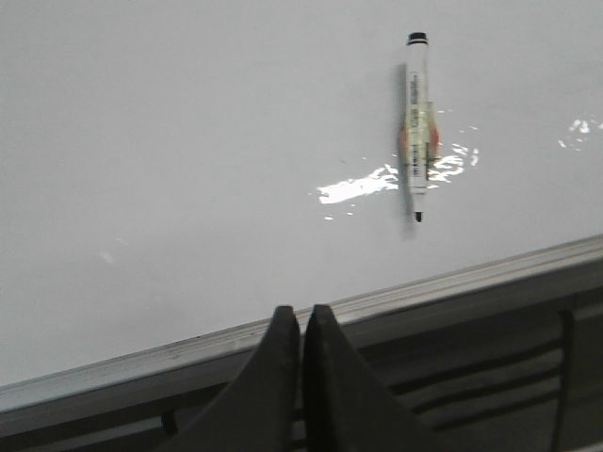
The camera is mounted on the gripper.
Estimate, in the real 3D scene, the distance from the spot at pixel <116, 369> to the spot at pixel <262, 64>. 25.7cm
Estimate, in the real 3D scene, the distance from the spot at pixel <559, 86> to the spot at pixel <560, 286>. 15.8cm
Estimate, in the real 3D scene, the distance from the spot at pixel <216, 286> to the spot at pixel <132, 284>. 6.3cm
Let me know the depth of the spot at pixel <132, 284>. 35.6cm
Which is closer to where the photo was taken from, the spot at pixel <116, 369> or the spot at pixel <145, 409>? The spot at pixel <116, 369>
Distance of the spot at pixel <559, 86> from the lens? 36.3cm
Need depth of the spot at pixel <262, 64> from the camera. 36.1cm
